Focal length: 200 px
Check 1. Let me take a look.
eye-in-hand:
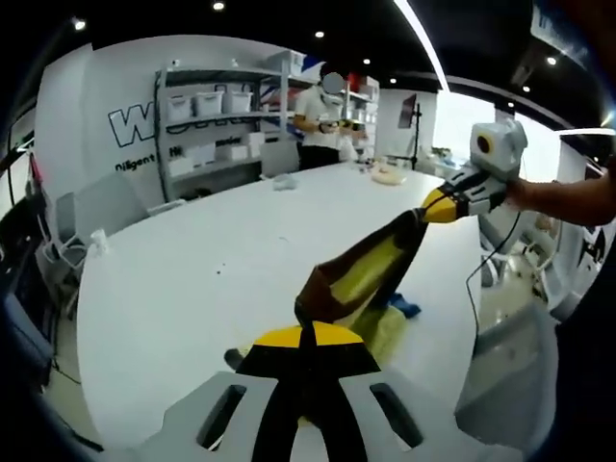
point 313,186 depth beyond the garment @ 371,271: 0.960 m
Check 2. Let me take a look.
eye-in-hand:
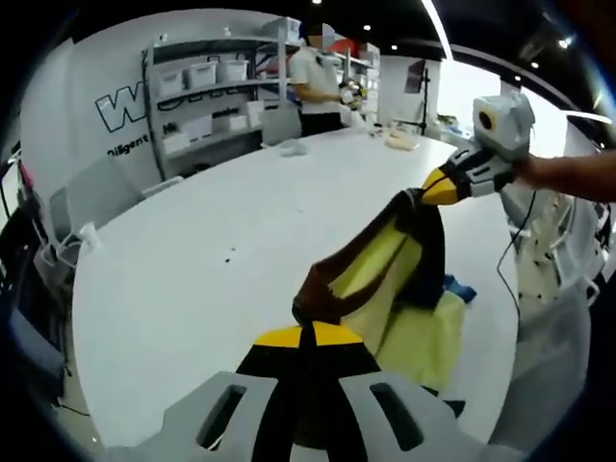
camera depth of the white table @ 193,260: 0.383 m
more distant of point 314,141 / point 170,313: point 314,141
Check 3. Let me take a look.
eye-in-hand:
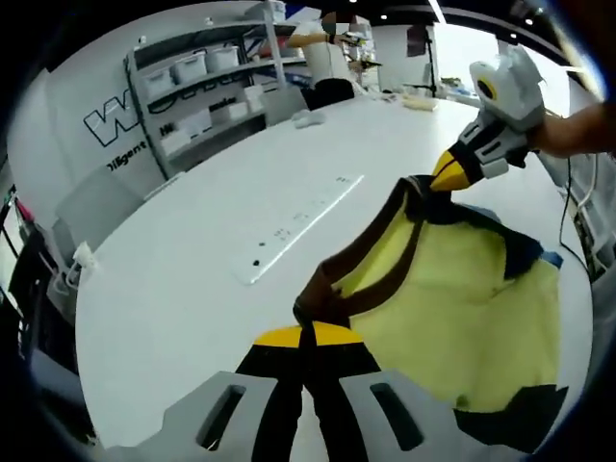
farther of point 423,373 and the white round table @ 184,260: the white round table @ 184,260
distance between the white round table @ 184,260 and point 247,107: 2.106 m
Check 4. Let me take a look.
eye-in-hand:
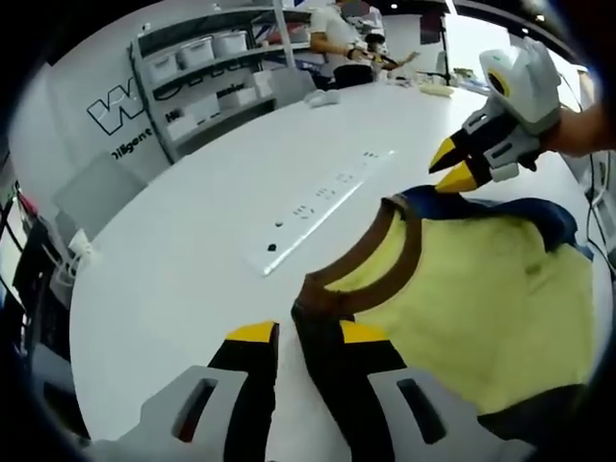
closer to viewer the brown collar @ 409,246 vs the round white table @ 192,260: the brown collar
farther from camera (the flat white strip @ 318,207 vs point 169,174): point 169,174
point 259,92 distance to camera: 1.709 m
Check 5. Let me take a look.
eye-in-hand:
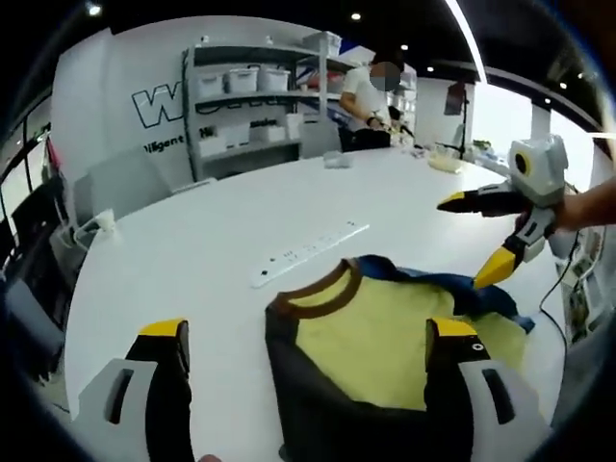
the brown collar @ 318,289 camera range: 0.290 m
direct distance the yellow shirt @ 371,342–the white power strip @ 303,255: 0.197 m
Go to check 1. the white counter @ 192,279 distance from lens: 0.438 m
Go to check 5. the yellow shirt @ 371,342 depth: 0.210 m
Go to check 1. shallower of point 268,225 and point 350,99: point 268,225
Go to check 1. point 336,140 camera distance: 1.681 m
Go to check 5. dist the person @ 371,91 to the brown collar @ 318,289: 1.516 m
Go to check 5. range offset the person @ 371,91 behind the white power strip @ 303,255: 0.855 m
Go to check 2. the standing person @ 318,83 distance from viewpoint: 1.241 m
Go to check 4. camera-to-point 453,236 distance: 0.168 m
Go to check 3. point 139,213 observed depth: 0.504 m
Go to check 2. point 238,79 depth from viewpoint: 1.570 m
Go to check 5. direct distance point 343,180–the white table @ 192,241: 0.536 m
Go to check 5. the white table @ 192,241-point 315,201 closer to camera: the white table @ 192,241
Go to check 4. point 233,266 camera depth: 0.206 m
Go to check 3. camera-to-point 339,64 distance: 1.029 m
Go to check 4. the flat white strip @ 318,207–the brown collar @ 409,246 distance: 0.119 m
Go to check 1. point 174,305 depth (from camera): 0.358 m
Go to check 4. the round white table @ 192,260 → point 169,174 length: 0.459 m
